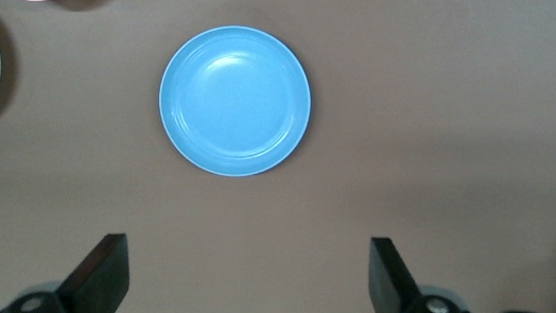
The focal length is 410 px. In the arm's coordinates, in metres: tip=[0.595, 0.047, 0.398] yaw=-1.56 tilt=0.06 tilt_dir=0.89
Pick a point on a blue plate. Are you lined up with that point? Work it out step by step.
Blue plate: at (236, 101)
Going straight down, the gripper lands at: (282, 118)
Gap right in the picture ≈ -0.062 m
Gap up in the picture ≈ 0.024 m
Picture right, in the arm's axes = (cos(yaw), sin(yaw)) = (cos(-1.56), sin(-1.56)) = (0.011, -1.000)
Picture up, in the arm's axes = (-sin(yaw), cos(yaw)) = (1.000, 0.011)
Move = gap right × picture right + gap up × picture up = -0.062 × (0.011, -1.000) + 0.024 × (1.000, 0.011) = (0.023, 0.062) m
New position = tip + move = (0.595, 0.047) + (0.023, 0.062) = (0.618, 0.109) m
Distance to move = √(0.023² + 0.062²) = 0.066 m
Lined up (within 0.02 m)? 0.066 ≥ 0.02, so no
